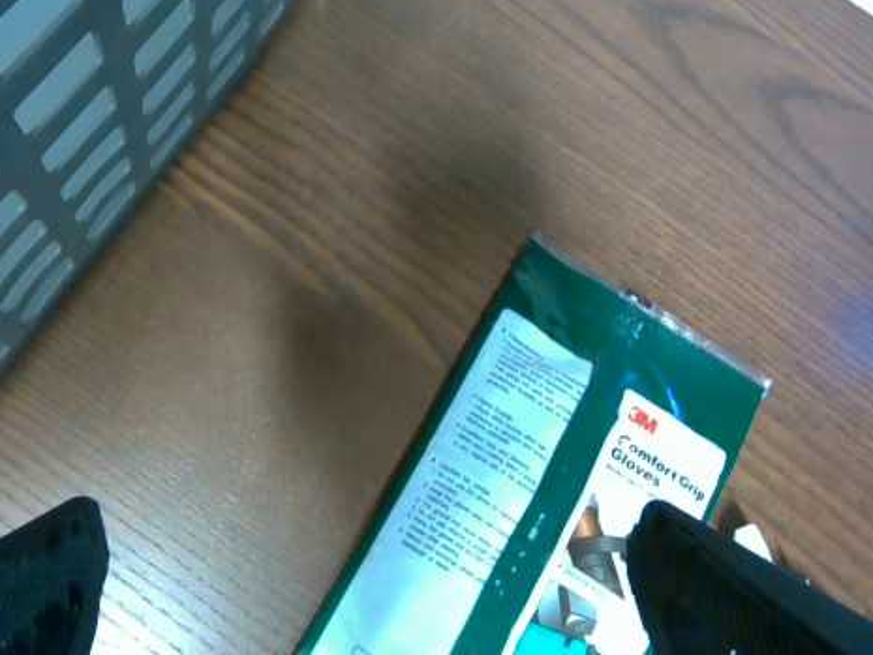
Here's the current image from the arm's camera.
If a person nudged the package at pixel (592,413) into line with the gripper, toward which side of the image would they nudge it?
left
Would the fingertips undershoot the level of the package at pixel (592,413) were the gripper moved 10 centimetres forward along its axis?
Yep
